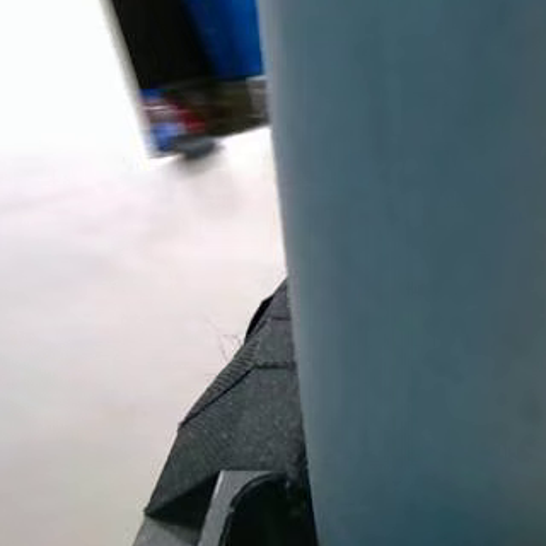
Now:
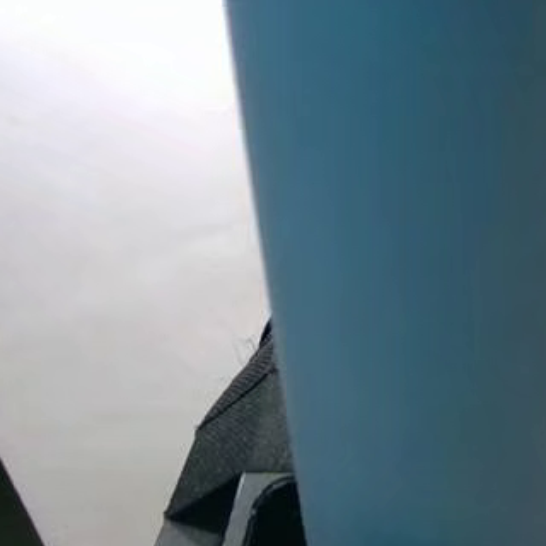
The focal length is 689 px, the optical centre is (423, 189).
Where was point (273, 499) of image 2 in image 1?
on the gripper
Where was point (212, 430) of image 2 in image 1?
on the gripper
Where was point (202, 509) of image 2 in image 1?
on the gripper
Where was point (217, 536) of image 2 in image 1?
on the gripper
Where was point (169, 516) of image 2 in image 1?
on the gripper
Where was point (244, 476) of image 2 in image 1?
on the gripper
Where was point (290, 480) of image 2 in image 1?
on the gripper
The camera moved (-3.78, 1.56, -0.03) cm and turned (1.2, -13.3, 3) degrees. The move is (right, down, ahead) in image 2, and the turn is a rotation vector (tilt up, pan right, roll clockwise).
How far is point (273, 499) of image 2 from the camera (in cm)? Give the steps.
Match in image 1: it moves with the camera, so can't triangulate
Depth by eye ~ 6.4 cm
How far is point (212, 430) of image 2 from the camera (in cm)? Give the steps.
Match in image 1: it moves with the camera, so can't triangulate
Depth by eye ~ 7.6 cm
